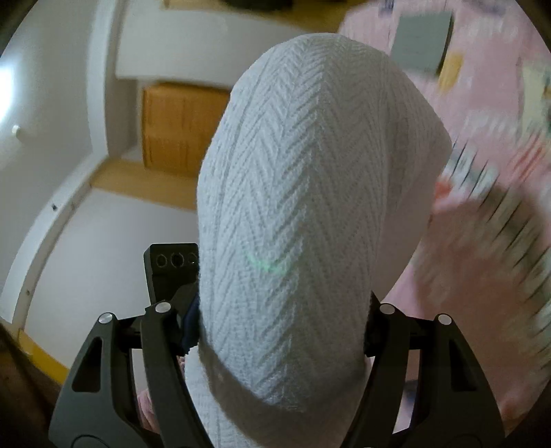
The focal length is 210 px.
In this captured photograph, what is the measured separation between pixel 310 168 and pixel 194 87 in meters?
2.253

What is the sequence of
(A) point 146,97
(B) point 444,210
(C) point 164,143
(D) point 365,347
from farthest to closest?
(C) point 164,143 > (A) point 146,97 > (B) point 444,210 > (D) point 365,347

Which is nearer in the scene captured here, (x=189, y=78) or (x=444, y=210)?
(x=444, y=210)

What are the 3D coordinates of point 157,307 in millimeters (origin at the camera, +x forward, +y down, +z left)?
(70, 38, 48)

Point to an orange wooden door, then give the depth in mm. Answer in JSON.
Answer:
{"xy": [179, 131], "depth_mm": 1927}

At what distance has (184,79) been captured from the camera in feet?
5.551

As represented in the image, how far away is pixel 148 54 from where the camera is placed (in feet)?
4.663

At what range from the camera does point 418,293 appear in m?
0.300

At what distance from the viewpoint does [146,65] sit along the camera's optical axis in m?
1.508

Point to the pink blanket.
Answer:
(489, 241)

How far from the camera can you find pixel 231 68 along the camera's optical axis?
1653mm

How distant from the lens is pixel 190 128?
191.4 centimetres

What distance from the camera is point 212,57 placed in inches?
61.40

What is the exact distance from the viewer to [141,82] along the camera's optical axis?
181.3 cm

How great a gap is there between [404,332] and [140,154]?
309.7cm

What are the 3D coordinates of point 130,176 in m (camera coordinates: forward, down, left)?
(2.082, -0.439, 1.764)

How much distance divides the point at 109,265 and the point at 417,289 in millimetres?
2047

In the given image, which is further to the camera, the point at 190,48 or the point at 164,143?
the point at 164,143
